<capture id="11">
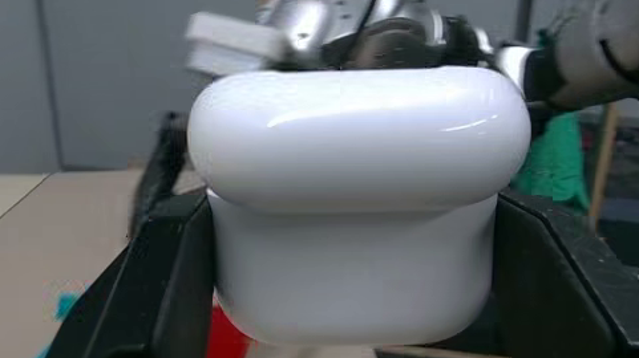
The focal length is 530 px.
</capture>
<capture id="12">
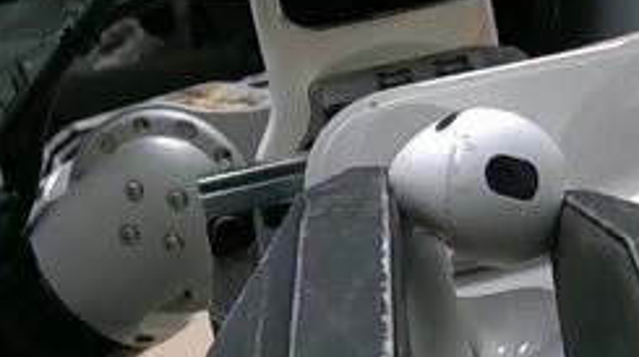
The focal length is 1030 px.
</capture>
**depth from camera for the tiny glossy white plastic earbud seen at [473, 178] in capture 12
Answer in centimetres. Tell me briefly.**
About 9.6 centimeters.

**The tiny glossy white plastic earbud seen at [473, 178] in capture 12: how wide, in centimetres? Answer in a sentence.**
It's about 1.6 centimeters across.

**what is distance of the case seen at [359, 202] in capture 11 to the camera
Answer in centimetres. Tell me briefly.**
Roughly 8.0 centimeters.

